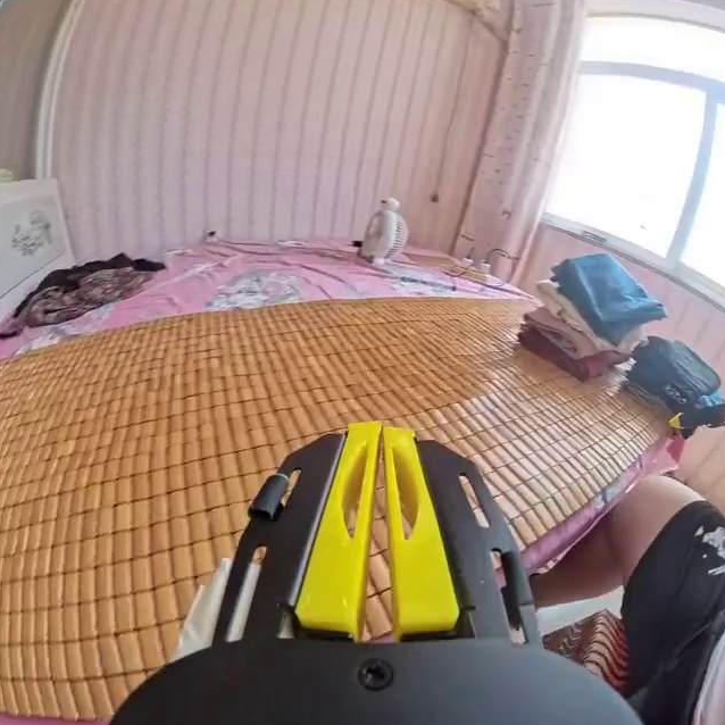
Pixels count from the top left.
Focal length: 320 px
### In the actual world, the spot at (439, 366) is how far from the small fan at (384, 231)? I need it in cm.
roughly 115.3 cm

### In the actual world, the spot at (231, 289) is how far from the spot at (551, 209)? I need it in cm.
roughly 257.5 cm

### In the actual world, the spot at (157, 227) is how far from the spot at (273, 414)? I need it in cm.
roughly 213.5 cm

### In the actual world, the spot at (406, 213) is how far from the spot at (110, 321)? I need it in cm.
roughly 241.5 cm

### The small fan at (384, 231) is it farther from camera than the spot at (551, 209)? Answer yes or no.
no

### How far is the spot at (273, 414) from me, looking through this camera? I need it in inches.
roughly 23.1 in

